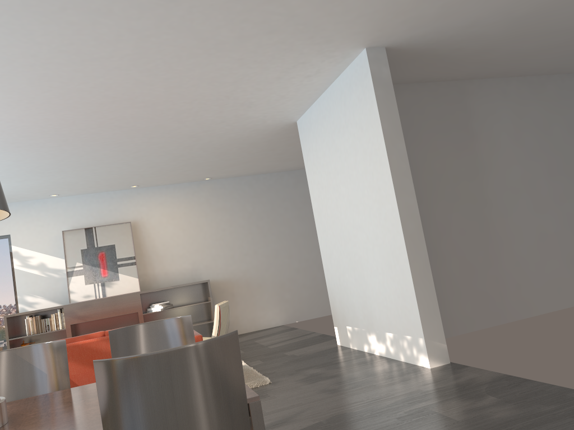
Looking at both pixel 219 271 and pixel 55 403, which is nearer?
pixel 55 403

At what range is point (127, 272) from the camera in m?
9.10

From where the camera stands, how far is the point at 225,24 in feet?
13.1

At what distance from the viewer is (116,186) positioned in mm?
9163

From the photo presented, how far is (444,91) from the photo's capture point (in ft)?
21.0

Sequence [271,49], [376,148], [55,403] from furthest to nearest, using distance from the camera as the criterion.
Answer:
[376,148]
[271,49]
[55,403]

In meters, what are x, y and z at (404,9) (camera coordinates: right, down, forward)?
(1.01, -1.73, 4.28)

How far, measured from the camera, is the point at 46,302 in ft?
29.3

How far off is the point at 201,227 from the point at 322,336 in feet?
11.7

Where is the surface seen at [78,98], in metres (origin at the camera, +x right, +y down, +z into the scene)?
(-2.07, -1.12, 4.93)

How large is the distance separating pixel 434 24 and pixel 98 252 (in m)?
7.01

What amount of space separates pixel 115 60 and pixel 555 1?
4068mm

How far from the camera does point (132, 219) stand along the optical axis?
9.57 metres

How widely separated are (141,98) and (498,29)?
3743 mm

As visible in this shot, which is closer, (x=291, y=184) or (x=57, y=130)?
(x=57, y=130)

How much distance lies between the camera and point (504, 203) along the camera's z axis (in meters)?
6.40

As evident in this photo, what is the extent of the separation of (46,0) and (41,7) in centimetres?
9

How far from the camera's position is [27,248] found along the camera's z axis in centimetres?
897

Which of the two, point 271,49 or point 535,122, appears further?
point 535,122

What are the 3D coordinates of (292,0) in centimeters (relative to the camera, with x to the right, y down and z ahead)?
(4, -161, 382)

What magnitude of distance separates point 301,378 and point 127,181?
5395 millimetres

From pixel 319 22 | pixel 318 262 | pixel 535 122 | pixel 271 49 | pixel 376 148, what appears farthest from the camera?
pixel 318 262

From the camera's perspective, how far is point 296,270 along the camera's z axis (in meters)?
10.3
